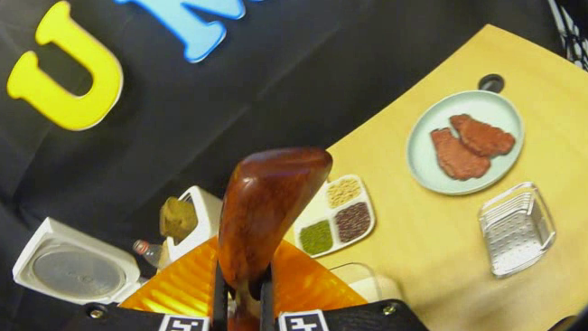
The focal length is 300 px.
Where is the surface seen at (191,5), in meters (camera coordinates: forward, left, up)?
(0.472, 0.196, 0.360)

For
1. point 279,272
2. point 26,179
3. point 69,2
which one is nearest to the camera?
point 279,272

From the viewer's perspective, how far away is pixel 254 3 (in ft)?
1.589

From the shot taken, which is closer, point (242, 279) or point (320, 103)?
point (242, 279)

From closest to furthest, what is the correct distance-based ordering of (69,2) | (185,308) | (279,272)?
(185,308), (279,272), (69,2)

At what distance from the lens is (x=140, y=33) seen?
49.0 cm

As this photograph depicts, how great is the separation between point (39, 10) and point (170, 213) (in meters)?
0.633

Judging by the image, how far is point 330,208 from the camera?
533 mm

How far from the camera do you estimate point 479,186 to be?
34.9 cm

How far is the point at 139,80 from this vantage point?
55.5 centimetres

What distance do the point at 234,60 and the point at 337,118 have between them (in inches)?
11.08

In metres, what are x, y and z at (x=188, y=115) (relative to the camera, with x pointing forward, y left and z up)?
(0.622, 0.241, 0.127)

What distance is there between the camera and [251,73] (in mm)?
580

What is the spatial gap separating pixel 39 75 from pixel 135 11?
32.5 centimetres

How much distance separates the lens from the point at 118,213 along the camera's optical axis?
30.81 inches

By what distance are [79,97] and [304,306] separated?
72.1 centimetres

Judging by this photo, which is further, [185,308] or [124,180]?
[124,180]

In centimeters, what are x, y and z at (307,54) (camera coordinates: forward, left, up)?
(56.5, -3.5, 25.8)

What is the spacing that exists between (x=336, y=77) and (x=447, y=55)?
28.5 centimetres

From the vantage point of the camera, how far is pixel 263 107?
0.632m

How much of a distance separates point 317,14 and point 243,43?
169 millimetres

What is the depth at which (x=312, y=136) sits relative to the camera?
0.694 meters

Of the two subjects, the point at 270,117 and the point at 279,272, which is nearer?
the point at 279,272
